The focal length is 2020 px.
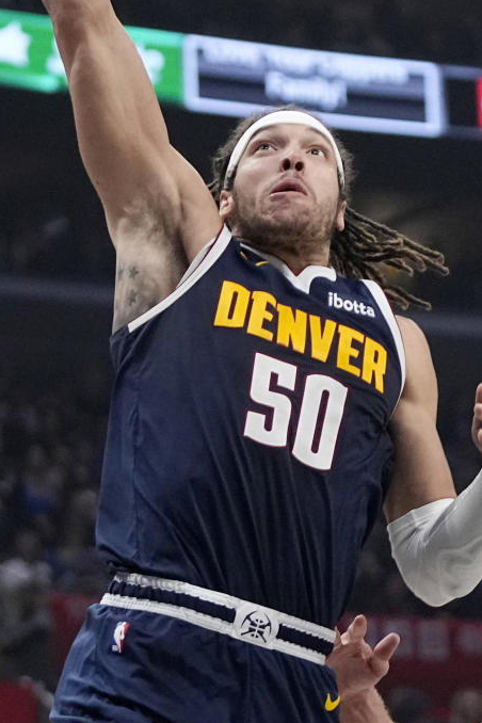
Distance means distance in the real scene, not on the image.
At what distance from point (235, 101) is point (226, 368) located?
17.7m

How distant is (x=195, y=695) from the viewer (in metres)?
3.32

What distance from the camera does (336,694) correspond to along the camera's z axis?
11.6ft

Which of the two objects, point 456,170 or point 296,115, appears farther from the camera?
point 456,170

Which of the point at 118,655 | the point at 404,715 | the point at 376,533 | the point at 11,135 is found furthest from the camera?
the point at 11,135

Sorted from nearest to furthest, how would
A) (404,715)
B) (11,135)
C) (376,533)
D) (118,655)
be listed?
(118,655), (404,715), (376,533), (11,135)

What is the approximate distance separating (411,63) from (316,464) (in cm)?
1887

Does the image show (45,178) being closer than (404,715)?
No

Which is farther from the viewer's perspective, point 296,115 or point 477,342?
point 477,342

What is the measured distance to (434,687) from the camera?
16893 mm

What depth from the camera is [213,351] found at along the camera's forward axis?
11.6 ft

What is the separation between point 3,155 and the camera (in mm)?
25316

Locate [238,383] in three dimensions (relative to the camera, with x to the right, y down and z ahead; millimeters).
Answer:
(-4, 38, 3508)

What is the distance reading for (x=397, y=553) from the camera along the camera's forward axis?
12.6 ft

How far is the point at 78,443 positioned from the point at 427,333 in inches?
293

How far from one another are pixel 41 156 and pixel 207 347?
71.2ft

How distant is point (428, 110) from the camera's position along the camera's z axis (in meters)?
21.9

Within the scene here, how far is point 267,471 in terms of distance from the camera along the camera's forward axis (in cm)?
347

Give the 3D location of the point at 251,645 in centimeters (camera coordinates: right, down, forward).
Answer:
(2, 48, 340)

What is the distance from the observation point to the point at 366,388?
12.0ft

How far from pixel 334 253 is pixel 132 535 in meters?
1.02

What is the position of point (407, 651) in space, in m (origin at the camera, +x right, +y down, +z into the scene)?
(1.40, 2.43, 16.96)

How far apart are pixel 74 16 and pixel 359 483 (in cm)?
96
